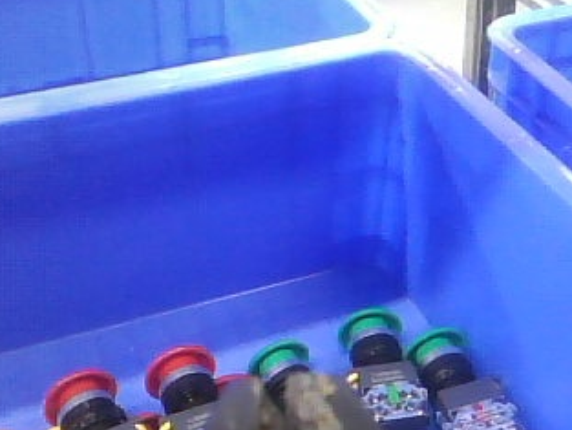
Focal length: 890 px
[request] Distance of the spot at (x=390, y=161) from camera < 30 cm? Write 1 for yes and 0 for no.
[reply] 0
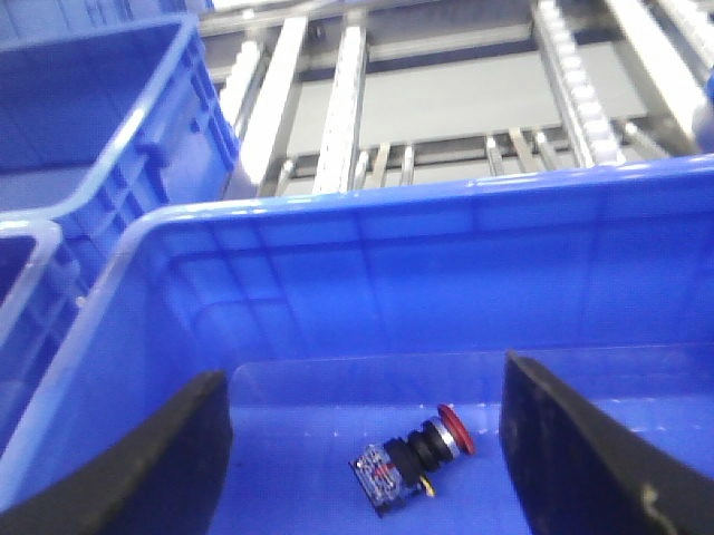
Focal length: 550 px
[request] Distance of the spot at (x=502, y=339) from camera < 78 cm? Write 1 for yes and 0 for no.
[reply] 1
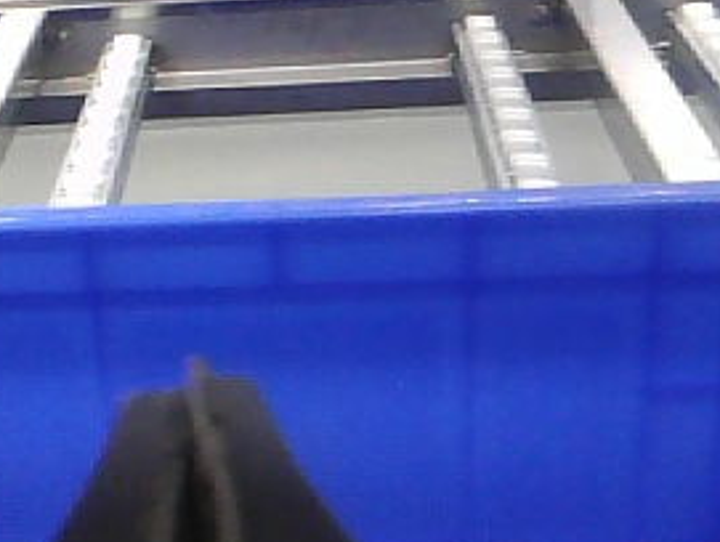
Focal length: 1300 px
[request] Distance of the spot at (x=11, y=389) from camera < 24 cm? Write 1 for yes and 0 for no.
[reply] 0
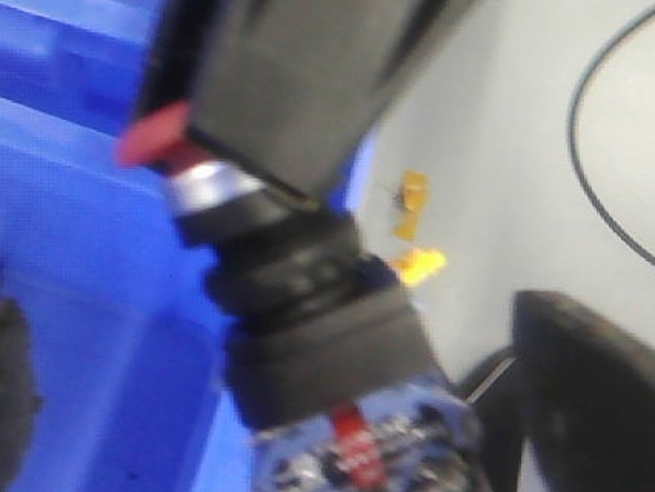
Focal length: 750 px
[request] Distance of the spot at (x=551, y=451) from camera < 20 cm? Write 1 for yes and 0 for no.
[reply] 1
